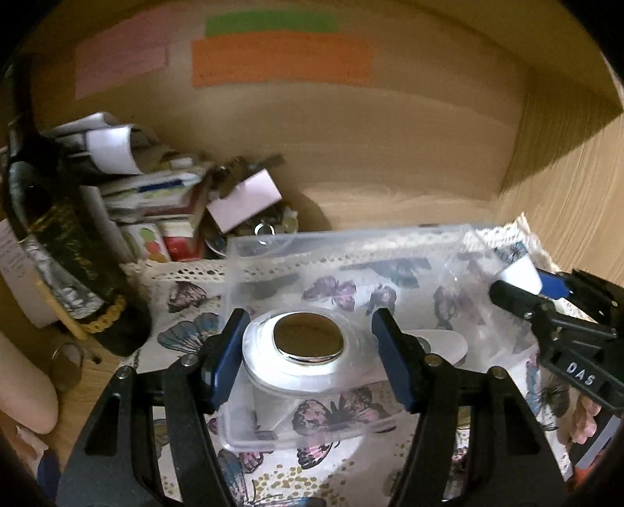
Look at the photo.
How much further away from here is the point at x=334, y=195 than the point at x=467, y=390?
(A) 27 centimeters
(B) 56 centimeters
(A)
Determine the additional camera distance of the point at x=196, y=90 over the point at x=139, y=350. (in cm)
3 centimeters.
Can you tell me whether the point at x=369, y=168 or the point at x=185, y=344 is closer to the camera?
(A) the point at x=369, y=168
(B) the point at x=185, y=344
(B)
What is the depth value of the point at x=485, y=255?
(A) 21 centimeters
(B) 10 centimeters
(A)
